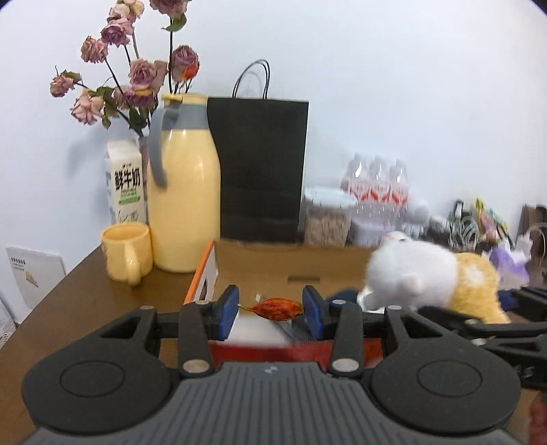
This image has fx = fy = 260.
[request] Estimate the distance between the camera and point x=358, y=174. Give it in centimeters. A rough figure will do. Just the number.
[reply] 64
[request] Is the plush toy seen at x=424, y=277 nearer than 30 centimeters to the camera or not?
[reply] yep
[request] is the brown table seen at x=85, y=308 behind point x=394, y=68 depth-wise
[reply] nope
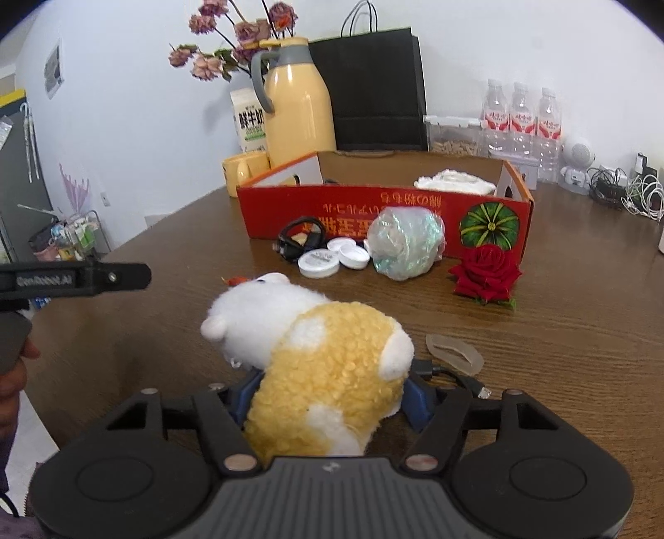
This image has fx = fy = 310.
[request] Estimate the distance between the camera and the bench seen at x=560, y=332. Give it in centimeters. A rough figure will do. Just the number.
[reply] 19
[request] Is the plush toy seen at x=320, y=357 nearer than 5 centimeters to the camera or not?
[reply] nope
[request] is point x=352, y=131 behind point x=291, y=85 depth-wise
[reply] yep
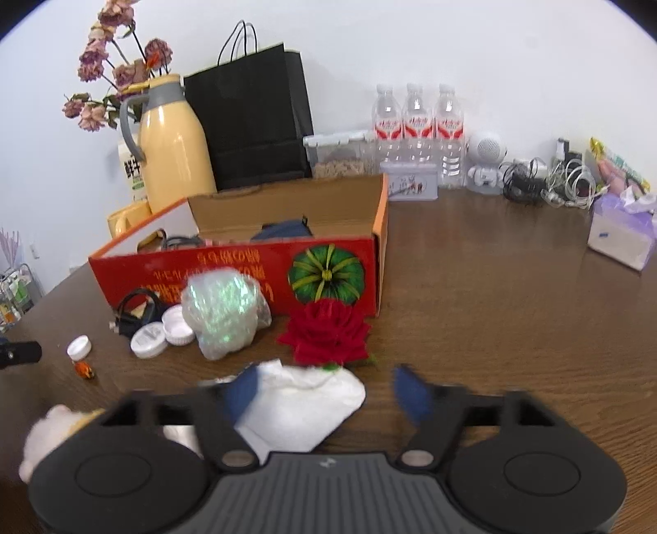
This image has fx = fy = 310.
[request] Estimate the distance between the camera and point x=389, y=80. Give it in centimeters. A rough figure will do. Just the number.
[reply] 52
[request] Is the crumpled plastic bag seen at x=223, y=311 nearer than 30 centimeters to the camera or not?
[reply] yep
[request] is the red rose seen at x=328, y=333 behind point x=306, y=41 depth-wise
[reply] nope
